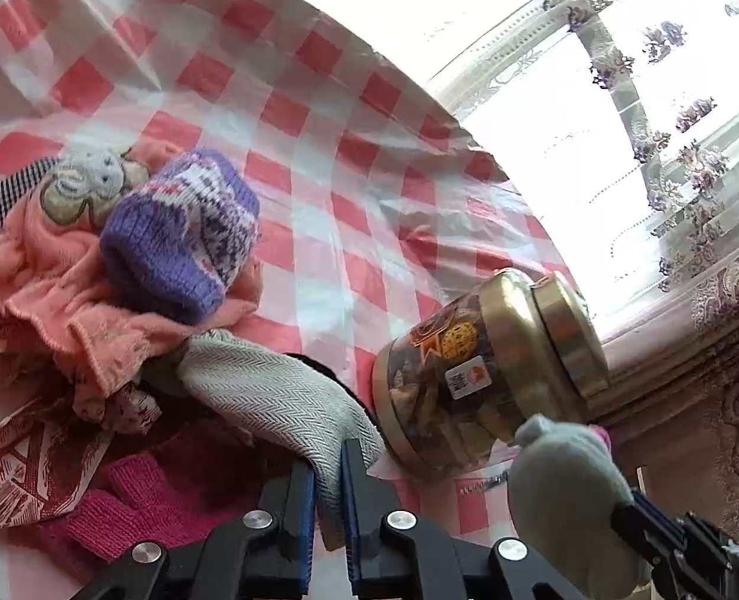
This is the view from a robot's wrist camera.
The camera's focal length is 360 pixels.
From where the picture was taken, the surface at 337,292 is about 32.5 centimetres away.
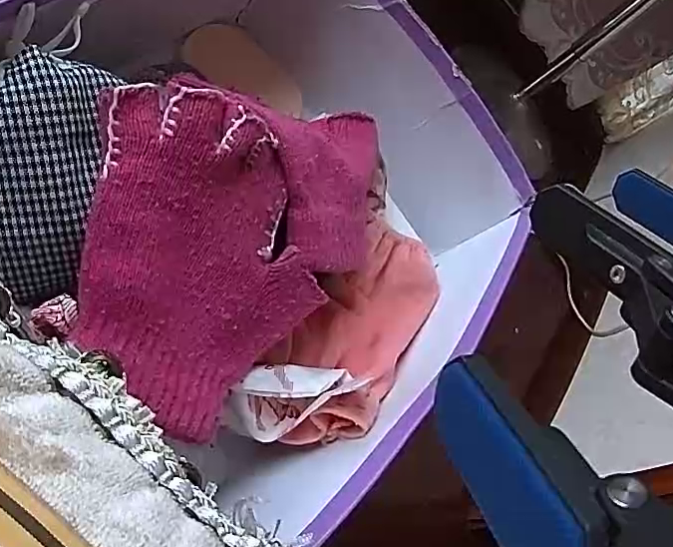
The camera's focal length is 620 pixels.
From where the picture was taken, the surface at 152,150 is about 23.8 centimetres away.
